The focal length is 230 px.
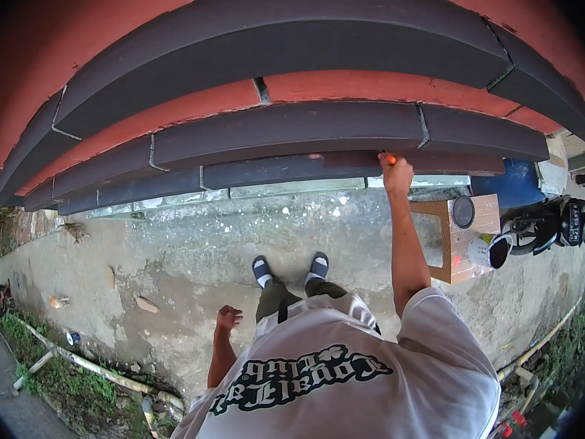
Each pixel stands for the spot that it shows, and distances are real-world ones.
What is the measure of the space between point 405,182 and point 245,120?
0.41 metres

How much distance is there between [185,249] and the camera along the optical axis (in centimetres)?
155.2

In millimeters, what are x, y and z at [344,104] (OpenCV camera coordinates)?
(107, -233, 405)

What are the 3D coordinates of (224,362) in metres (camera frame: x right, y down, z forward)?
(-0.168, 0.357, 0.461)

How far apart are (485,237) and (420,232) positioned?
55.5cm

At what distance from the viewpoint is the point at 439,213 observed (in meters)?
1.05

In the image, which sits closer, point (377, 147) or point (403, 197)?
point (403, 197)

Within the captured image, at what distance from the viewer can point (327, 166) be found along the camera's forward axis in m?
0.69

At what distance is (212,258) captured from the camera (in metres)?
1.53

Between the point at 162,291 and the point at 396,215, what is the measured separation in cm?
182.0

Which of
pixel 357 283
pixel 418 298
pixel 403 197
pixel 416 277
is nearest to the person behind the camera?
pixel 418 298

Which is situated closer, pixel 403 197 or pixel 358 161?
pixel 403 197

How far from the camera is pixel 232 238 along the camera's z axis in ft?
4.99

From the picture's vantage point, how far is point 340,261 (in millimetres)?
1466

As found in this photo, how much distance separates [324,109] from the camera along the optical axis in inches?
16.02

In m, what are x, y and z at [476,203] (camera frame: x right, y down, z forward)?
(1.027, -0.089, 0.938)

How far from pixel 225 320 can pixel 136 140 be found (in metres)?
0.58

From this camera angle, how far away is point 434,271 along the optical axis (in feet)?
3.67

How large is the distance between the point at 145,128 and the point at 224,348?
0.60 m

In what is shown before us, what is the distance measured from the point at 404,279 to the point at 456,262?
0.85 metres

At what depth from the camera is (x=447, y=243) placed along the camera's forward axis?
39.09 inches

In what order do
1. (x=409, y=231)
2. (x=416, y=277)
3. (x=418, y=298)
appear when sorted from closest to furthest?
(x=418, y=298)
(x=416, y=277)
(x=409, y=231)
